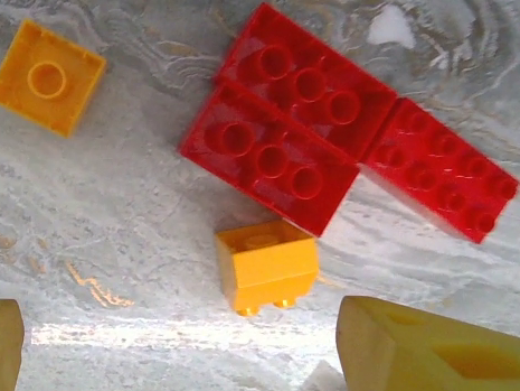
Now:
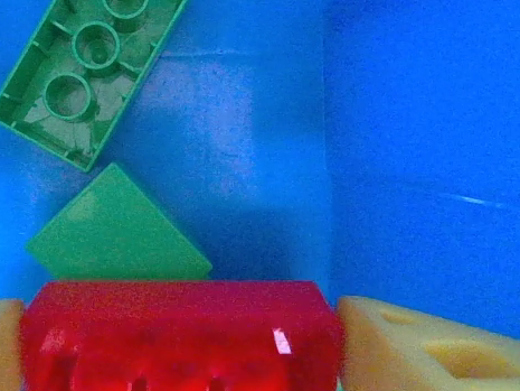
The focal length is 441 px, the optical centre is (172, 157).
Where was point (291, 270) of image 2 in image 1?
out of view
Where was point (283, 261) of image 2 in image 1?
out of view
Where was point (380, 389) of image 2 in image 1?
on the gripper
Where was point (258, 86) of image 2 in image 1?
out of view
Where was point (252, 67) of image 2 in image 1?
out of view
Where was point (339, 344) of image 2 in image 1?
on the gripper
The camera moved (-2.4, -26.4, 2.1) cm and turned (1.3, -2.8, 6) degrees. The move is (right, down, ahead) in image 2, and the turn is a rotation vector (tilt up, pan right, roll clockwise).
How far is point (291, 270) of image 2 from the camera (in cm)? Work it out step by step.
Match in image 1: out of view, so can't triangulate
Estimated depth ≈ 14.8 cm
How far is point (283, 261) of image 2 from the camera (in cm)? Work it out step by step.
Match in image 1: out of view, so can't triangulate
Estimated depth ≈ 14.8 cm
